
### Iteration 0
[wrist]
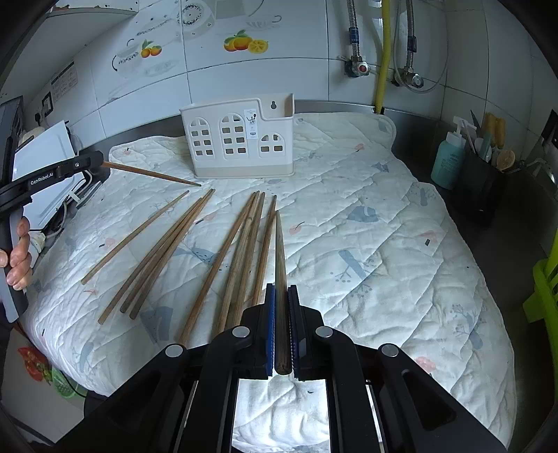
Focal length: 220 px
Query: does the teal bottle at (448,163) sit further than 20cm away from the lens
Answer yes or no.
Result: yes
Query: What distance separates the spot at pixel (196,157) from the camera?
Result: 36.2cm
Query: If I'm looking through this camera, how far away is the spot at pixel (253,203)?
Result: 30.2cm

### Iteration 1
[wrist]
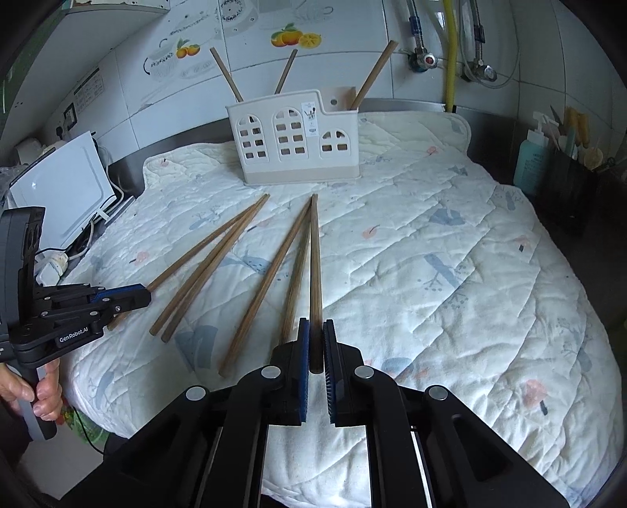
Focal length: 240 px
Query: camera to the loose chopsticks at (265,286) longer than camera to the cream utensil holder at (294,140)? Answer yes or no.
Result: no
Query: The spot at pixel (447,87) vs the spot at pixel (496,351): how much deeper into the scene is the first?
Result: 21.1cm
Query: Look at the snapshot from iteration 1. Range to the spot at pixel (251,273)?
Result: 22.0cm

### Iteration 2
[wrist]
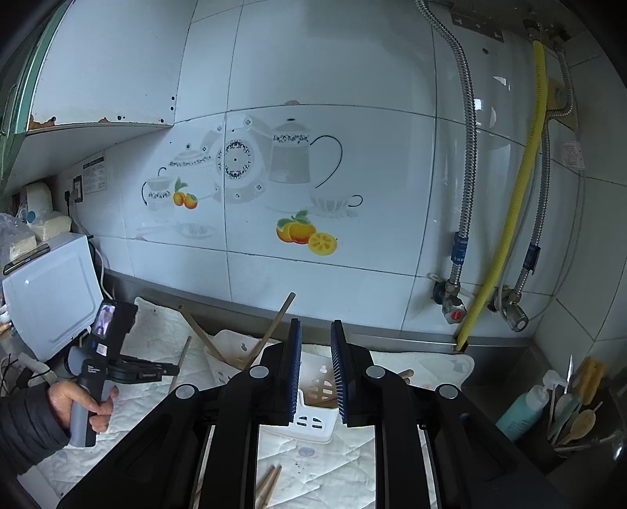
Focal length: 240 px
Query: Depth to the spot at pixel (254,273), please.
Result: 43.0cm
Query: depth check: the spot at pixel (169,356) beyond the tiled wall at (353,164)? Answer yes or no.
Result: yes
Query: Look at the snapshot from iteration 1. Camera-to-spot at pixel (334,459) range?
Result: 10.0cm
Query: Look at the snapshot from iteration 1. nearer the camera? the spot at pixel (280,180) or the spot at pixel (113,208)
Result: the spot at pixel (280,180)
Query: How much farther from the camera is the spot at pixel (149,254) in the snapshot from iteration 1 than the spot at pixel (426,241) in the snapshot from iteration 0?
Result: 3.6cm
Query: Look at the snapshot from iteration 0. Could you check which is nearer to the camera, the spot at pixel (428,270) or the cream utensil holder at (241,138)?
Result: the spot at pixel (428,270)
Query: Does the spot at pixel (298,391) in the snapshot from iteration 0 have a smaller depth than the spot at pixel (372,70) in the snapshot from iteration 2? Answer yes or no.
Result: yes
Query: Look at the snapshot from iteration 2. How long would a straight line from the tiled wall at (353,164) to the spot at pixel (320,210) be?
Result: 8.5cm
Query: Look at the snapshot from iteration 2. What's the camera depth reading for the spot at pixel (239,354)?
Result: 34.9cm
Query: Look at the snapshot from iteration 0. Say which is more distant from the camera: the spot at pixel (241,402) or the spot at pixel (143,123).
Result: the spot at pixel (143,123)
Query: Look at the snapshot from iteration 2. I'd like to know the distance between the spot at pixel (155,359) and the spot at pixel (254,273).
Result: 30.4cm
